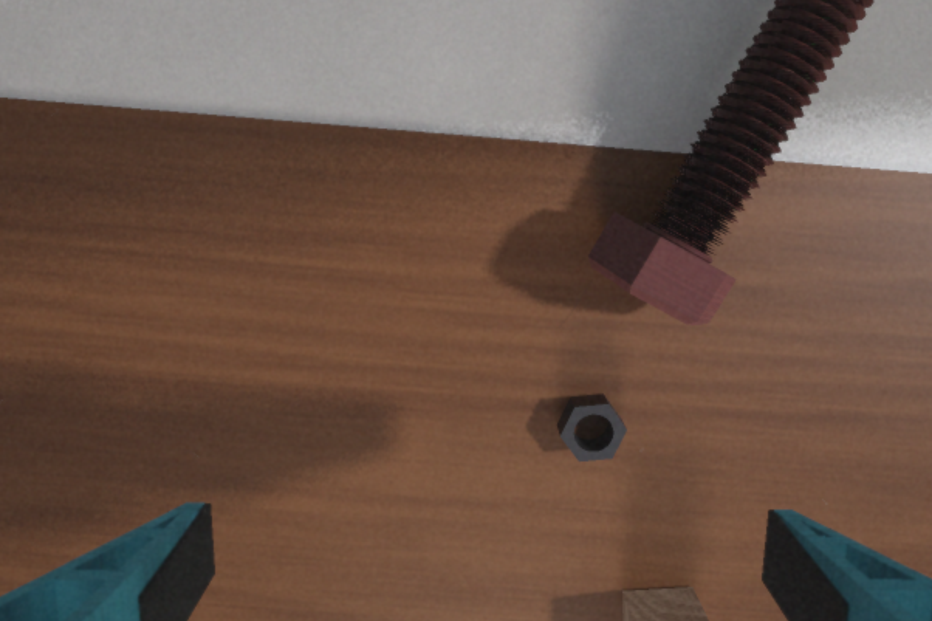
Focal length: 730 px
**Question:** How much left-right adjustment before the fingers are lined up with the nut in centimetres? Number only. Use signs: + is right.
**Answer:** 3.1

**Question:** The gripper needs to line up with the bolt; what side-to-side move does that take in centimetres? Number only. Count right as positive.
**Answer:** 6.0

**Question:** distance from fingertips to pixel <129, 78> in centimetres? Number only.
**Answer:** 14.9

**Question:** Which way is pixel <229, 521> from the gripper, left or right?
**Answer:** left

**Question:** Check the wrist cam and decide if the hand goes up or down to aim at the bolt.
**Answer:** up

**Question:** Please estimate how far the bolt lies ahead of the gripper tips along its pointing axis. Answer in centimetres. Number only.
**Answer:** 5.2

**Question:** What's the camera depth reading for the nut in centimetres? Number only.
**Answer:** 20.5

